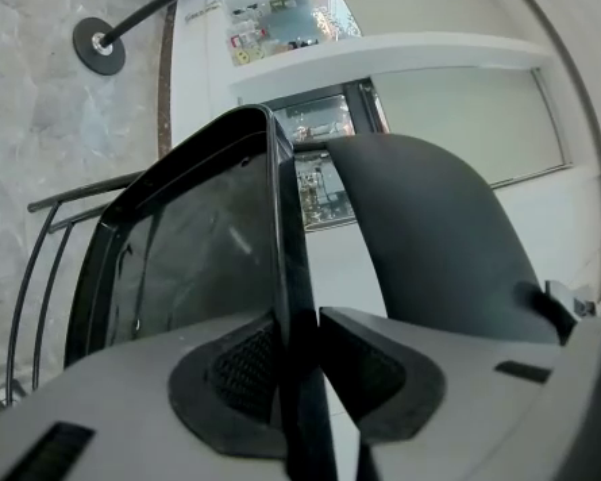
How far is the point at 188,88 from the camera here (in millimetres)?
790

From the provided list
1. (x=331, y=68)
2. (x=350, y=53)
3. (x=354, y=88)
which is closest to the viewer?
(x=350, y=53)

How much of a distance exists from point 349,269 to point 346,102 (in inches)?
36.46

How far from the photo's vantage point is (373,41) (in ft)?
2.113

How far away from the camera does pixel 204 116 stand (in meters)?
0.801

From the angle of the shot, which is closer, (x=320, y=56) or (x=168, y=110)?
(x=320, y=56)

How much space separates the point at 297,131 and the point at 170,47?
966 millimetres

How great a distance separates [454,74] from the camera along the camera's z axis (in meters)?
0.775

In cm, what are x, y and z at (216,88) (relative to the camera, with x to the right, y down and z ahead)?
(-40.9, -71.8, 77.3)

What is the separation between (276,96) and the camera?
3.090 ft

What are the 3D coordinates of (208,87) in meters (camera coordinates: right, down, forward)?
(-0.458, -0.737, 0.777)

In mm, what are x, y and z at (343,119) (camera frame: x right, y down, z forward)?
(260, -707, 1058)

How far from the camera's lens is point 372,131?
969mm

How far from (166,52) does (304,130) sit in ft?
3.287

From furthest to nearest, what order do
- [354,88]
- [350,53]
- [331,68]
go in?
[354,88] > [331,68] > [350,53]

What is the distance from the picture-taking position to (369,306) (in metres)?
0.837

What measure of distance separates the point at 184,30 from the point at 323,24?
91.9 centimetres

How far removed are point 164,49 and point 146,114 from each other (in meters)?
0.526

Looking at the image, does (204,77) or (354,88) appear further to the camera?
(354,88)

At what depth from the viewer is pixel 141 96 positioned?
697 mm

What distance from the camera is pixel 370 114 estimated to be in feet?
3.105

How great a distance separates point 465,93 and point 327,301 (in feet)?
4.420

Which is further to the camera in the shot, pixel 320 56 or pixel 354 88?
pixel 354 88
